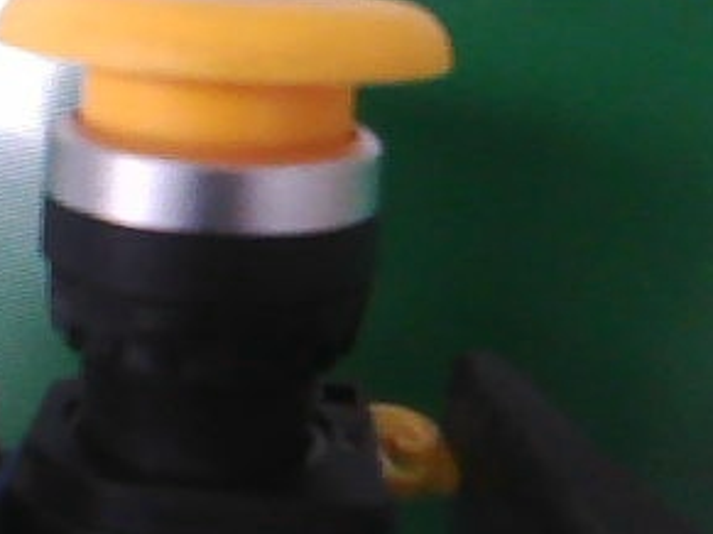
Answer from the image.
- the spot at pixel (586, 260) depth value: 9.1 inches
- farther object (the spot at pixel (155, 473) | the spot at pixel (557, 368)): The spot at pixel (557, 368)
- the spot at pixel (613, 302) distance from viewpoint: 9.2 inches
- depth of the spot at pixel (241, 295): 3.5 inches
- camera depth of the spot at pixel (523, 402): 4.2 inches
